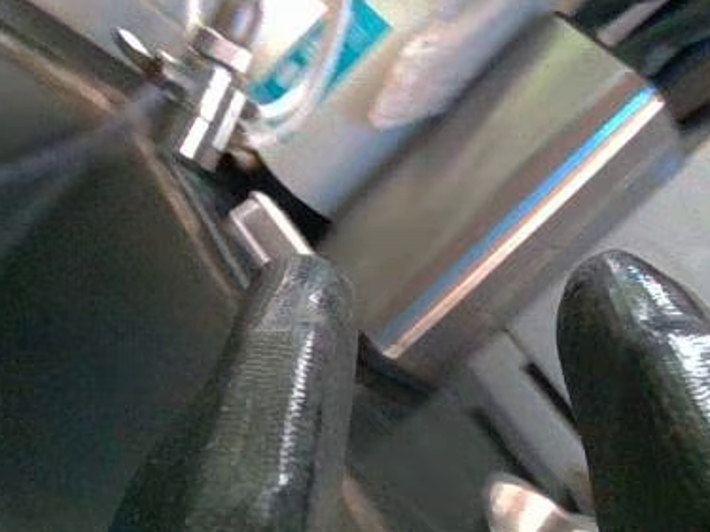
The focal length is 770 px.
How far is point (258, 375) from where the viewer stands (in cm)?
7.0

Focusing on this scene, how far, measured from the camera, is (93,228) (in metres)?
0.439

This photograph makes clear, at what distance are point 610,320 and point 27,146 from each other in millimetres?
426

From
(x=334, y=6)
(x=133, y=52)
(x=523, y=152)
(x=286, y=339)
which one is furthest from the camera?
(x=523, y=152)

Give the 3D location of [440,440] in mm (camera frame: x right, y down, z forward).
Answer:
(51, 104, 448)

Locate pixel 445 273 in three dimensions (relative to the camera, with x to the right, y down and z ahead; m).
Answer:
(0.053, 0.004, 0.434)

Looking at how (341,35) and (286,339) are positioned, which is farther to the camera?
(341,35)

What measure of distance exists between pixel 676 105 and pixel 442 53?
15.5 centimetres

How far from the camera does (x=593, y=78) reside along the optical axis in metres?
0.419

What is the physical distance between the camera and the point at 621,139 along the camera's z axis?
42.1 centimetres

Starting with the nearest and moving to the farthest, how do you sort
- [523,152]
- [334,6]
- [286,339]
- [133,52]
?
[286,339] < [133,52] < [334,6] < [523,152]

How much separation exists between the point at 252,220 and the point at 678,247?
15.90 inches

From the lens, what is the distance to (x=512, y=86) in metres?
0.442

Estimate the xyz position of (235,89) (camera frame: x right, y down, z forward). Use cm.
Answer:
(-4.8, -7.2, 30.7)

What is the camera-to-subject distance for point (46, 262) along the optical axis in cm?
45.0

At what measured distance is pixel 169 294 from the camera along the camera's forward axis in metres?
0.399

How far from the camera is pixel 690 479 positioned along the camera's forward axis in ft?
0.198

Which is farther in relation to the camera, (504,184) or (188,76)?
(504,184)

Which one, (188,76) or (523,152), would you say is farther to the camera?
(523,152)

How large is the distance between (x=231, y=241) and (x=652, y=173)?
0.838ft

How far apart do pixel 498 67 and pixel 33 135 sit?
0.276 meters

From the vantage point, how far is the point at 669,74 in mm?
447

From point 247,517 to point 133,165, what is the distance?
15.99 inches
